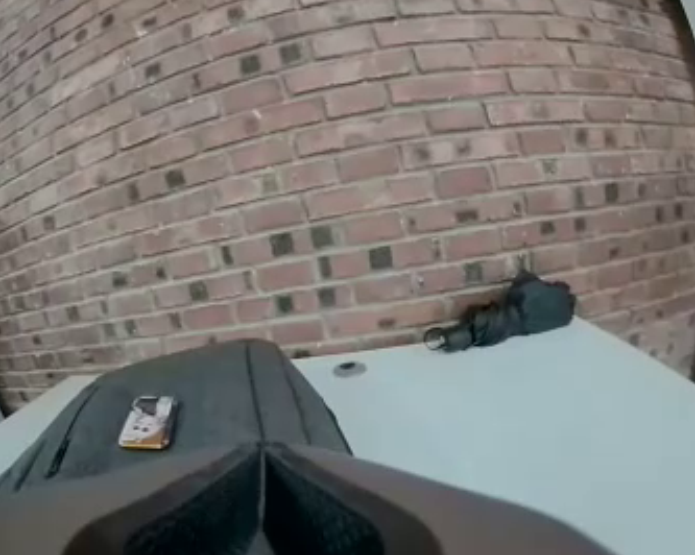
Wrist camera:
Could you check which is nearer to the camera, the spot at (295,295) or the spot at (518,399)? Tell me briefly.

The spot at (518,399) is closest.

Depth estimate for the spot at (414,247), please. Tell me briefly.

The spot at (414,247) sits about 61 cm away.

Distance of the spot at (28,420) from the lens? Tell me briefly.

The spot at (28,420) sits about 39 cm away.

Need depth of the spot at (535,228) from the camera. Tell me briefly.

62 cm or so.

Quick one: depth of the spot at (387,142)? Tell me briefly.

Roughly 56 cm.

